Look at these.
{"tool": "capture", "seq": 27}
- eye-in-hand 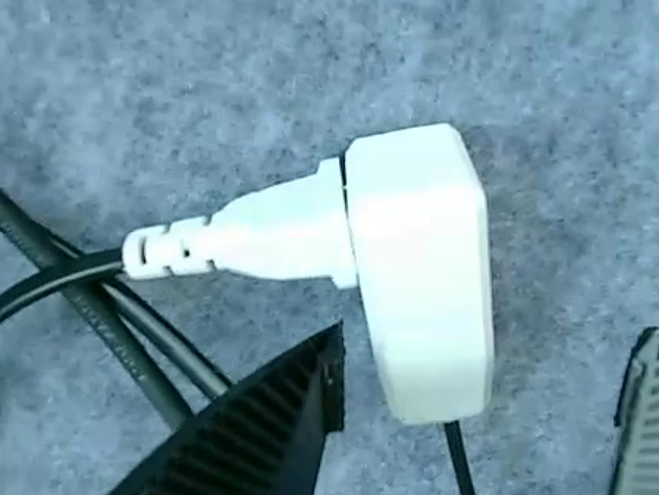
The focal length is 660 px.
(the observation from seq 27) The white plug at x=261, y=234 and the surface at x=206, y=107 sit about 2.5 cm from each other.
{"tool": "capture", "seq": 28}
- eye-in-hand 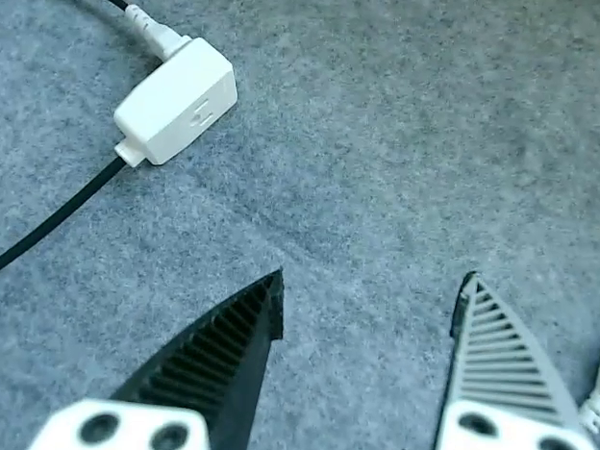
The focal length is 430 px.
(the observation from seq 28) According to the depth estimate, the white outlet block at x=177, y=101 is 16.8 cm from the camera.
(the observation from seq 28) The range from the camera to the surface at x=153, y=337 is 17.2 cm.
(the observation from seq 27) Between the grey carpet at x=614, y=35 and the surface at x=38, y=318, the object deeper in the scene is the surface at x=38, y=318.
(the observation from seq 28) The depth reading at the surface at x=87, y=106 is 19.4 cm.
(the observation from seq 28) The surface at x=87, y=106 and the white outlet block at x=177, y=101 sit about 5.5 cm from each other.
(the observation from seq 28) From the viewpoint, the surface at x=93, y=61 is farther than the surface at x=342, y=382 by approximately 2.6 cm.
